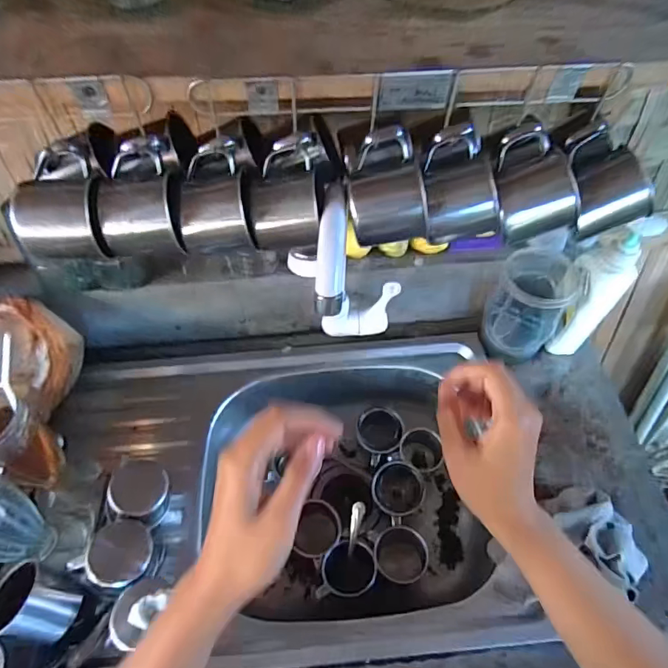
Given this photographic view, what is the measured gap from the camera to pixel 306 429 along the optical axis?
29.5cm

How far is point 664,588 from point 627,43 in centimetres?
55.9

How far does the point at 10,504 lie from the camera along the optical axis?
1.467ft

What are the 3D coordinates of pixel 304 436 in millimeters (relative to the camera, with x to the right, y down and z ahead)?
(-19, 66, 293)

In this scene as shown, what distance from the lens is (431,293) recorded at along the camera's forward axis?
0.702 m

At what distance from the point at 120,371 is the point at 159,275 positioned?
7.69 inches

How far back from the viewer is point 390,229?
1.286 feet

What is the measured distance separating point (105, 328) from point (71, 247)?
339mm

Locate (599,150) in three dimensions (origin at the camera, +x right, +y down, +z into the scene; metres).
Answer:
(0.238, -0.164, 0.410)

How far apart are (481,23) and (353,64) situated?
123mm

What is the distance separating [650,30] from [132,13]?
0.443m

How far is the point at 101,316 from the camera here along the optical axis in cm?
67.8

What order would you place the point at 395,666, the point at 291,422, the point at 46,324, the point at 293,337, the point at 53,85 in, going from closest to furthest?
the point at 291,422 → the point at 53,85 → the point at 395,666 → the point at 46,324 → the point at 293,337

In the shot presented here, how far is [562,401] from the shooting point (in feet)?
2.150

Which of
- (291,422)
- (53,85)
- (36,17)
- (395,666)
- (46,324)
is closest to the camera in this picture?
(291,422)

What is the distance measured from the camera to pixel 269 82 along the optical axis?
361 millimetres

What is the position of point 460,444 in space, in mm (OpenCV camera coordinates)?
(92, 80, 334)

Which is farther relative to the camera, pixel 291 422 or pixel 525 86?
pixel 525 86

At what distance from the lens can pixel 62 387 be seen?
631mm

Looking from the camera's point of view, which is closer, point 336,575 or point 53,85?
point 53,85

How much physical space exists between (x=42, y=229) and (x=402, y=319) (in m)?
0.495

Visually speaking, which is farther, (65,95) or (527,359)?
(527,359)

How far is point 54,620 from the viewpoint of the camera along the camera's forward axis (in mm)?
468
